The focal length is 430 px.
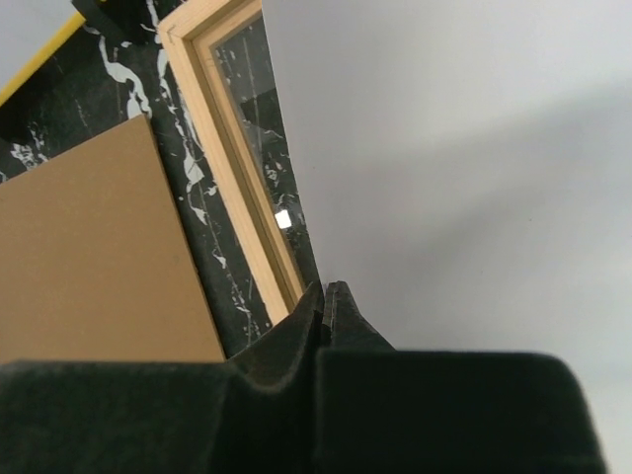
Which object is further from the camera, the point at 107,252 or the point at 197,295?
the point at 107,252

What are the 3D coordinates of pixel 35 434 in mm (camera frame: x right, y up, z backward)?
(-20, -14, -31)

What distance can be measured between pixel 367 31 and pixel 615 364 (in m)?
0.199

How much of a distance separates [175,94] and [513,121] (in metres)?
0.206

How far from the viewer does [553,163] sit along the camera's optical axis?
0.603ft

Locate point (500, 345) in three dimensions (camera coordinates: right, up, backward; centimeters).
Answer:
(9.5, -5.6, -21.2)

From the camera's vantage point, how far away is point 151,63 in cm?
28.5

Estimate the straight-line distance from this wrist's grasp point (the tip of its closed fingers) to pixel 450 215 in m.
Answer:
0.093

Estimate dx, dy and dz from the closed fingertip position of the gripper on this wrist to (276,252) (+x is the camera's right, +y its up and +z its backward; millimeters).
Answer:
(-27, 10, -108)

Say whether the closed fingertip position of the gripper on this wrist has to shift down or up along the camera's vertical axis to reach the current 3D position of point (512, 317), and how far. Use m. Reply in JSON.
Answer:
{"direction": "down", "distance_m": 0.021}

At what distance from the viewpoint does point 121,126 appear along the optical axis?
1.005 ft

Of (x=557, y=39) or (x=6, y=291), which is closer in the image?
(x=557, y=39)

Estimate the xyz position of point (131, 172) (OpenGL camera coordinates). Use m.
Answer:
(-0.129, 0.045, -0.311)

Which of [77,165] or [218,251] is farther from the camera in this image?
[77,165]

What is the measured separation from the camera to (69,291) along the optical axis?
38.0cm

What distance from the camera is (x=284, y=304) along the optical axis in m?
0.251

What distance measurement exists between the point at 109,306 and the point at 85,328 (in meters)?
0.044

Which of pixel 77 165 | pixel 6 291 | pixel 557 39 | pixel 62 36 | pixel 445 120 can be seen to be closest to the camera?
pixel 557 39

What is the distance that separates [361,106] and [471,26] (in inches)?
2.45

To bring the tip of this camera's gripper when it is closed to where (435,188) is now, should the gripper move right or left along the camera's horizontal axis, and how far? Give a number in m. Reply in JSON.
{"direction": "right", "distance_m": 0.056}

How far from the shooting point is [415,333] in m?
0.232

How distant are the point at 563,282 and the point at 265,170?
172 mm

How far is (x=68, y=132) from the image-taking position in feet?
1.110

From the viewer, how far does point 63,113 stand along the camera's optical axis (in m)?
0.336

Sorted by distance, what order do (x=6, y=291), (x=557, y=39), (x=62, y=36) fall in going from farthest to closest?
(x=6, y=291) > (x=62, y=36) > (x=557, y=39)

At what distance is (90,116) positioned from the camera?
323 mm

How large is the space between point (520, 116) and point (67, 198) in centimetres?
33.3
